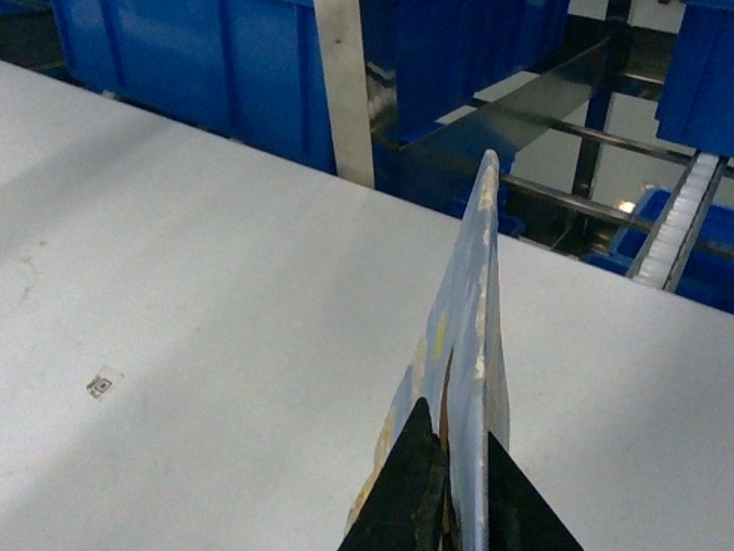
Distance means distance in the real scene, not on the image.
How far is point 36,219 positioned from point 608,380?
17.05 inches

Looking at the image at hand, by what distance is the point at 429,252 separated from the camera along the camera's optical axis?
1.351 ft

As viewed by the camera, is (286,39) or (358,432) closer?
(358,432)

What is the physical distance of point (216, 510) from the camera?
0.291 metres

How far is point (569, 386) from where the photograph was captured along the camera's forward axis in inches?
12.82

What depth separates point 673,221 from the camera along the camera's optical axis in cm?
56.8

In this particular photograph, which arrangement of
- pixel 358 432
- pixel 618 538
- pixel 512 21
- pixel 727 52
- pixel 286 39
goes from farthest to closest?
1. pixel 512 21
2. pixel 727 52
3. pixel 286 39
4. pixel 358 432
5. pixel 618 538

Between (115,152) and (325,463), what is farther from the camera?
(115,152)

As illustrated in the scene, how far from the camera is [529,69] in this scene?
36.53 inches

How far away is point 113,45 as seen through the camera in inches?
27.30

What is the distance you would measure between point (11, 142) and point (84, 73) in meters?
0.234

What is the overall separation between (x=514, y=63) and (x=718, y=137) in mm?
312

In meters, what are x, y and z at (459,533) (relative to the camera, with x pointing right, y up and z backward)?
(0.013, -0.036, -0.083)

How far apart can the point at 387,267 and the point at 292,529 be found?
0.598 feet

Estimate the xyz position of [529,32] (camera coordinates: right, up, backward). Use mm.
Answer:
(241, 362, -877)

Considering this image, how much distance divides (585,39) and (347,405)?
2.956 ft

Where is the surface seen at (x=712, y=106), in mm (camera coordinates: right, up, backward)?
(400, 196, -675)

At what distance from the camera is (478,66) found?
0.776 metres

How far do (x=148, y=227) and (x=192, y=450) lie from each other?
0.673 ft

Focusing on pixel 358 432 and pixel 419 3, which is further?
pixel 419 3

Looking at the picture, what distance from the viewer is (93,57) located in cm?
73.0

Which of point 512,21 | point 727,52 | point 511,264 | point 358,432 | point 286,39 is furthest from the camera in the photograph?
point 512,21

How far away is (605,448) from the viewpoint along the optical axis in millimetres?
297
